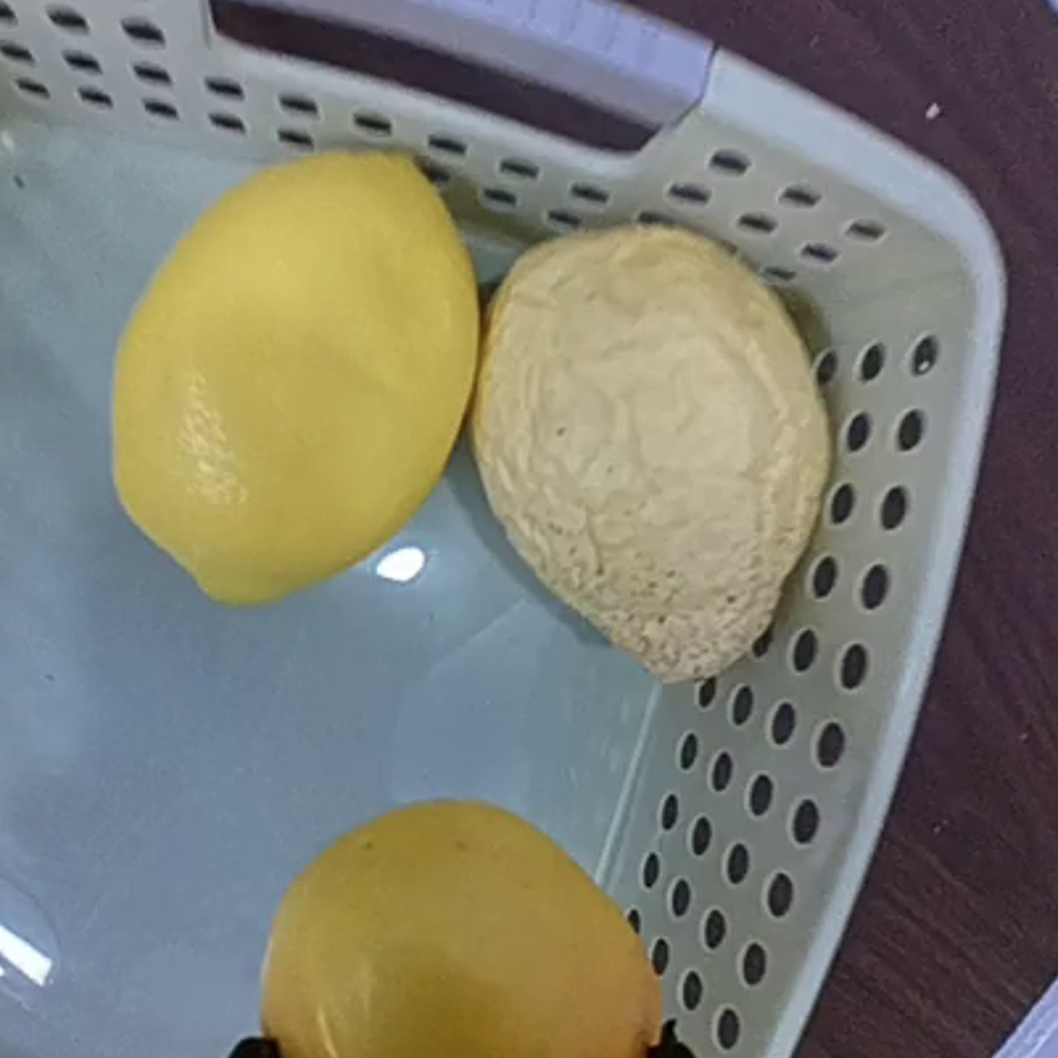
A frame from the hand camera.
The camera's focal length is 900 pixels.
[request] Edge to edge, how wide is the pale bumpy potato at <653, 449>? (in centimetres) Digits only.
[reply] 7.1
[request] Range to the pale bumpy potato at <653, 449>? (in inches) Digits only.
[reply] 5.4
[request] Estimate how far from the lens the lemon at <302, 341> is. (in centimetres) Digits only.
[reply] 13.7
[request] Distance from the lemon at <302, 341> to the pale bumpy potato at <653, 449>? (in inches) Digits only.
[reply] 2.3
